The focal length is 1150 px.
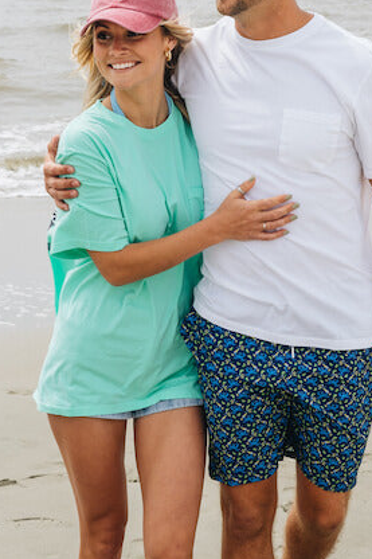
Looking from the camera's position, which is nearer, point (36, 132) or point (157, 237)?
point (157, 237)

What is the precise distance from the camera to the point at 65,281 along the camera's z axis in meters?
3.03

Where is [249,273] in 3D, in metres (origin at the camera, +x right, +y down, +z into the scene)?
(0.16, -0.02, 2.93)

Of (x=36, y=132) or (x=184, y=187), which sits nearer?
(x=184, y=187)

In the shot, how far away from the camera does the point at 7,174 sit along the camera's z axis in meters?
9.83

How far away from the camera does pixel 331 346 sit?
2.91m

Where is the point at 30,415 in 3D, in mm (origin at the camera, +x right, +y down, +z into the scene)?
(-678, 591, 5041)

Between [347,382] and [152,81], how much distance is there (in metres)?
0.91

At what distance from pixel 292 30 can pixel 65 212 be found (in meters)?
0.75

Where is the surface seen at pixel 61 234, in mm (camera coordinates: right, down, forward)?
(-312, -113, 2872)

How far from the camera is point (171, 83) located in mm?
3139

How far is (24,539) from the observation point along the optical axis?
13.1ft

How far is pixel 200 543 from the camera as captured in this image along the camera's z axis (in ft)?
13.0

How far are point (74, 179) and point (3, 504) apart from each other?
1.79 metres

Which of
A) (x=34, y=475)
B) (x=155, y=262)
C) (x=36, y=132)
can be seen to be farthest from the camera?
(x=36, y=132)

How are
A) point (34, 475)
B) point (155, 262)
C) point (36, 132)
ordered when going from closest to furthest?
point (155, 262) < point (34, 475) < point (36, 132)

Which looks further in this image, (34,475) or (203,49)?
(34,475)

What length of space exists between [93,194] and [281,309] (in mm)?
551

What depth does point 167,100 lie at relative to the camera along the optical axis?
305 centimetres

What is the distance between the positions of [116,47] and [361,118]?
0.64m

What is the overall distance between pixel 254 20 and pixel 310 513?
131 centimetres

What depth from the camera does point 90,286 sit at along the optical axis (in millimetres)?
2937

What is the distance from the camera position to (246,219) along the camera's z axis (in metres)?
2.81
